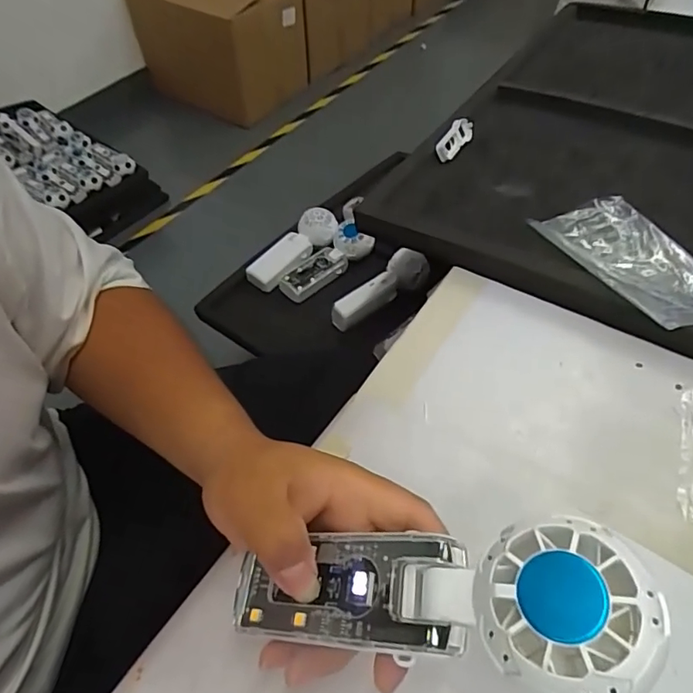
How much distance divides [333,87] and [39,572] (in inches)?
84.79

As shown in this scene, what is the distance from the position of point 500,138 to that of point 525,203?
0.383 feet

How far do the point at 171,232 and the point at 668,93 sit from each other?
1395 mm

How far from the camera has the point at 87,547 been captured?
1.391 ft

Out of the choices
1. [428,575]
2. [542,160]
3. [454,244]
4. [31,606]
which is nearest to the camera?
[428,575]

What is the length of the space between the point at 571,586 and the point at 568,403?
19.2 cm

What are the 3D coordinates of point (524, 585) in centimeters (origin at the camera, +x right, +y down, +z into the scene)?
(6.1, 8.1, 17.6)

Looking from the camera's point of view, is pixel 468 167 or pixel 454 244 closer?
pixel 454 244

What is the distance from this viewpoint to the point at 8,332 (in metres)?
0.30

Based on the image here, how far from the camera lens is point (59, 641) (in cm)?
37.3

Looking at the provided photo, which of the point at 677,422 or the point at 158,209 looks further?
the point at 158,209

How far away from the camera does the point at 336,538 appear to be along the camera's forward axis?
0.760ft

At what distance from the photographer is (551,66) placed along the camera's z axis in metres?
0.67

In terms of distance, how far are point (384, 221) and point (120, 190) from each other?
1381 millimetres

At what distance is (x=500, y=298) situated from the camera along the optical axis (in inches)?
16.10

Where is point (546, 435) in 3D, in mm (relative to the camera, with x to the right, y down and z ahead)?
(128, 57, 330)

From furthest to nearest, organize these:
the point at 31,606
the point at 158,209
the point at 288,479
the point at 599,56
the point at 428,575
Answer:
the point at 158,209 > the point at 599,56 > the point at 31,606 > the point at 288,479 > the point at 428,575

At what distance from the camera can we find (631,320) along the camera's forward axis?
0.37 metres

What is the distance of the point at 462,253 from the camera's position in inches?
16.59

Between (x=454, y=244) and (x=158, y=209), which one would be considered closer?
(x=454, y=244)

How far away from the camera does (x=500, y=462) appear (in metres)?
0.32

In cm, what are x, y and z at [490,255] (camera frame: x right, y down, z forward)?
(11.3, -7.1, 40.6)

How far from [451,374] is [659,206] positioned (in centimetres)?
26.7
